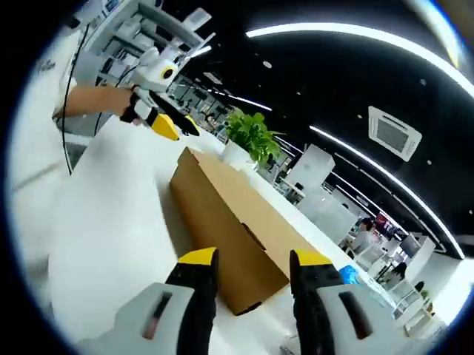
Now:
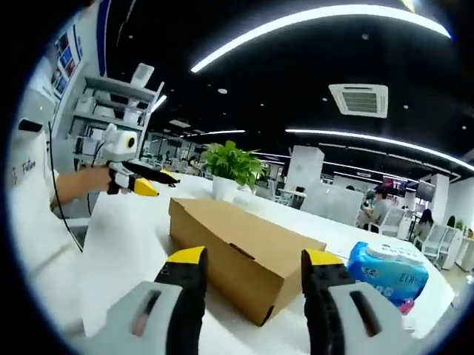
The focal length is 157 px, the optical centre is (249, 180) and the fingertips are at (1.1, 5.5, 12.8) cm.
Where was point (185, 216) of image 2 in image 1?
[196, 171]
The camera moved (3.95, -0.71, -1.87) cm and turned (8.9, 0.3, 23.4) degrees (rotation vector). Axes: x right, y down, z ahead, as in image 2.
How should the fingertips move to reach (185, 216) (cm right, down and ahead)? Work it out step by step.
Match in image 1: (196, 171)
Lens distortion: too large to triangulate
Depth ≈ 26.2 cm
Right of the camera ≈ -11.7 cm
Down from the camera ≈ 6.5 cm
From the fingertips = (right, down, depth) − fingertips = (-11.7, 6.5, 26.2) − (1.1, 5.5, 12.8) = (-12.8, 1.0, 13.4) cm
Would the fingertips close on that exact spot? no
